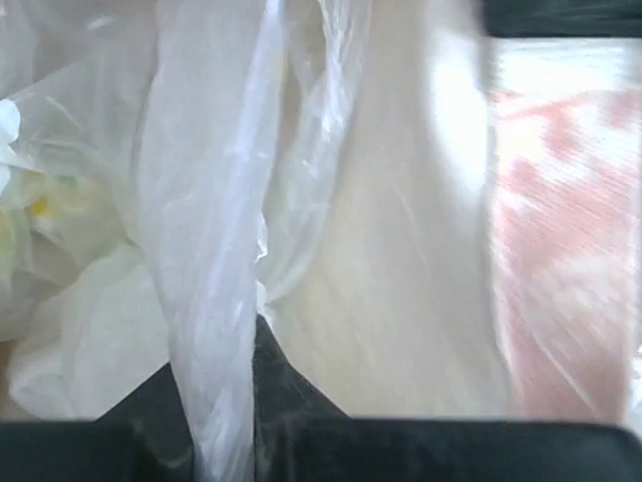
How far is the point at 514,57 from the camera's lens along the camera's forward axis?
13.6 cm

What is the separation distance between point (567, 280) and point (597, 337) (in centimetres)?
1.4

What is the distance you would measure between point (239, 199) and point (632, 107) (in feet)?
0.27

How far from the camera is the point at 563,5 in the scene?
0.13 meters

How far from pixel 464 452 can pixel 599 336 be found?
11.9 centimetres

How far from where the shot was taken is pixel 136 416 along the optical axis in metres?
0.08

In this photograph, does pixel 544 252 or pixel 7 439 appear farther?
pixel 544 252

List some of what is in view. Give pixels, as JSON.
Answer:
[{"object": "clear plastic bag", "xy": [206, 184]}]

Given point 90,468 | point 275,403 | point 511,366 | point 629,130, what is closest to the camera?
point 90,468

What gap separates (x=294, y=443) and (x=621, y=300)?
12.1 cm

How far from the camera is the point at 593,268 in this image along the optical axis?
0.457ft

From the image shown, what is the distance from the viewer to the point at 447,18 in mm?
143

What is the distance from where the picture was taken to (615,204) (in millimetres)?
135

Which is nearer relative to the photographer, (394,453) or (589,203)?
(394,453)

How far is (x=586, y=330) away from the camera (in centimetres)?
14.3

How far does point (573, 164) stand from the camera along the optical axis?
0.450ft

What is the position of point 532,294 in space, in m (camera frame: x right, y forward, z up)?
(0.047, 0.146, -0.012)

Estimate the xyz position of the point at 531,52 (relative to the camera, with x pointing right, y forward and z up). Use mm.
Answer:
(43, 135, 39)
